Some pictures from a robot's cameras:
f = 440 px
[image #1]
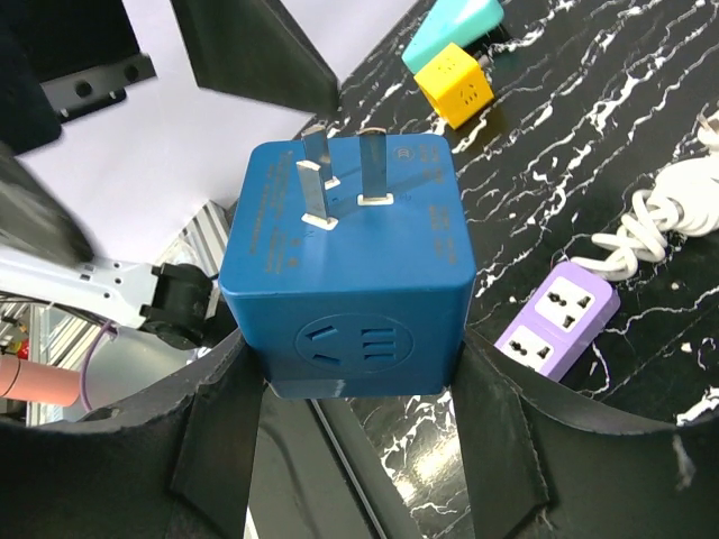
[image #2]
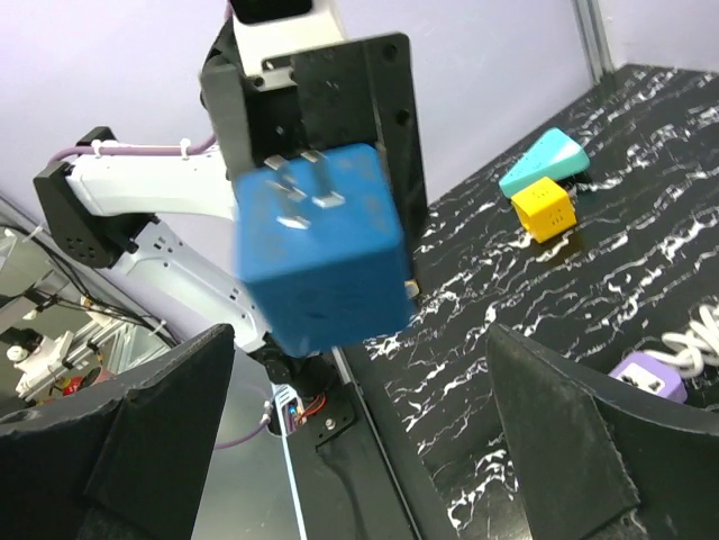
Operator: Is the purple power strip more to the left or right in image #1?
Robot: right
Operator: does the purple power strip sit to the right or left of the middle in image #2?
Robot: right
